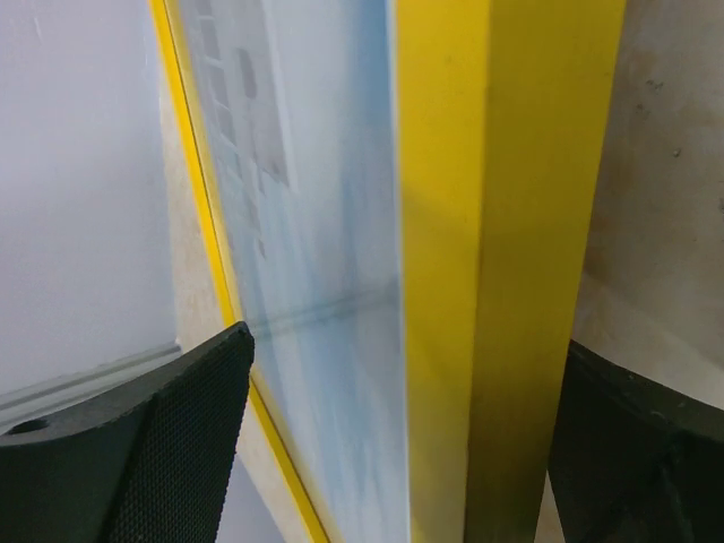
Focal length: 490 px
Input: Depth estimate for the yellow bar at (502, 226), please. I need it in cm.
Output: 7.1 cm
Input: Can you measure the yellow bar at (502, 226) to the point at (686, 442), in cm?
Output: 4.2 cm
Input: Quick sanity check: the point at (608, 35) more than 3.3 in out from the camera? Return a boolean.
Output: False
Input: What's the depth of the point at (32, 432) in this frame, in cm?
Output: 7.2 cm
